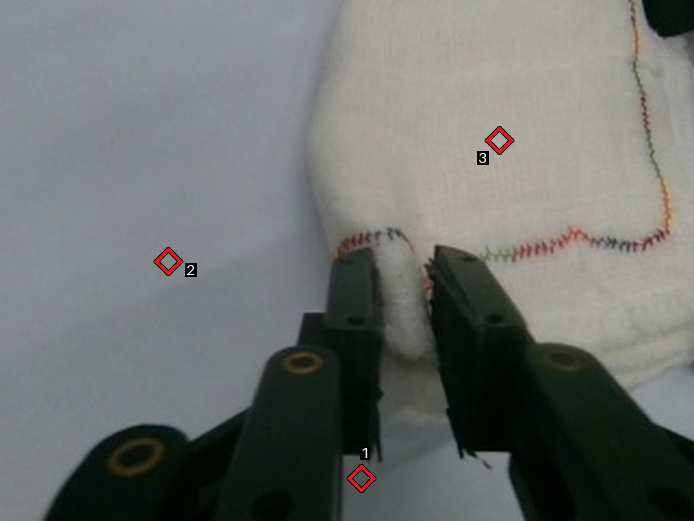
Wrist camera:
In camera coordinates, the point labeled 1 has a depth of 0.11 m.
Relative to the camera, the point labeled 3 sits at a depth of 0.13 m.
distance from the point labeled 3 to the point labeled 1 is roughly 0.10 m
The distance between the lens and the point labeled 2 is 0.13 m.
